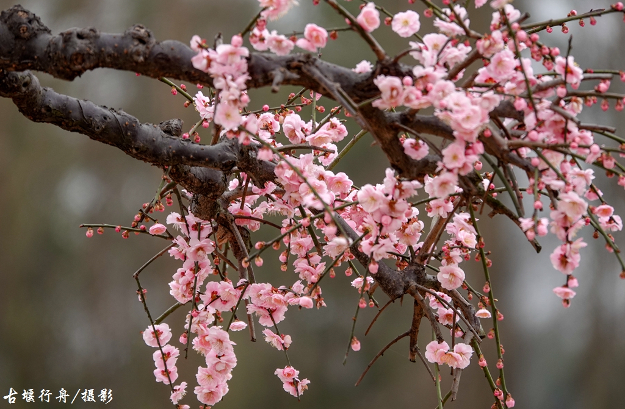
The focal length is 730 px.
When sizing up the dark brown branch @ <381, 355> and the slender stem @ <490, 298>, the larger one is the slender stem.
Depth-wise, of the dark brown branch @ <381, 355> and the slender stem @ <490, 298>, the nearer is the slender stem.
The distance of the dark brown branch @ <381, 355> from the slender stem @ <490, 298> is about 14.3 cm.
